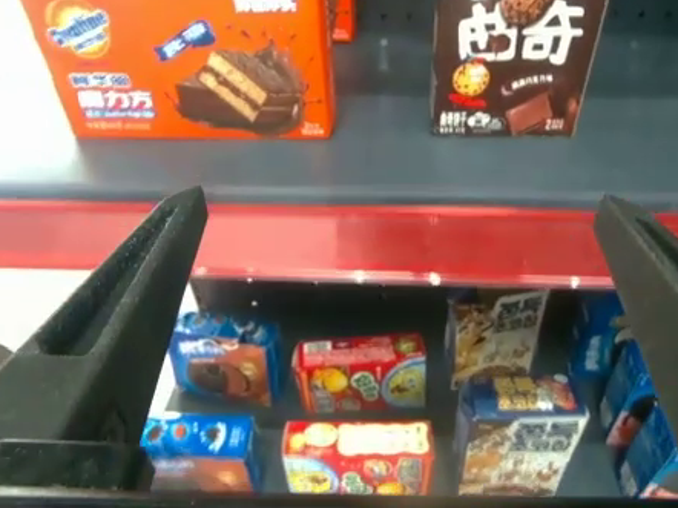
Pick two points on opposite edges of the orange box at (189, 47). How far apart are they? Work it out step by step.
Physical span ≈ 17.2 cm
Edge pixels: (40, 47), (330, 47)
Span in pixels = 330 - 40 = 290 px
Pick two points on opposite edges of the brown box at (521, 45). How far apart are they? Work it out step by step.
Physical span ≈ 9.1 cm
Edge pixels: (434, 45), (595, 45)
Span in pixels = 595 - 434 = 161 px
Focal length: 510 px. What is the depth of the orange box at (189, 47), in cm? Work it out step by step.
Distance from the camera = focal length · physical span / span in pixels = 510 · 17.2 / 290 = 30.2 cm
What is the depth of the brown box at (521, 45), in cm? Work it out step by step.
Distance from the camera = focal length · physical span / span in pixels = 510 · 9.1 / 161 = 28.8 cm
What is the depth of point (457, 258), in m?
0.270
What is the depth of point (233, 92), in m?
0.302
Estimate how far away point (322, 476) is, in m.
0.498
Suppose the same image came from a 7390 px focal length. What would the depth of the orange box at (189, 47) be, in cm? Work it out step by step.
Distance from the camera = focal length · physical span / span in pixels = 7390 · 17.2 / 290 = 438.3 cm
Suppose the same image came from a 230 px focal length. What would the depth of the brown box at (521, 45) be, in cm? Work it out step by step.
Distance from the camera = focal length · physical span / span in pixels = 230 · 9.1 / 161 = 13.0 cm
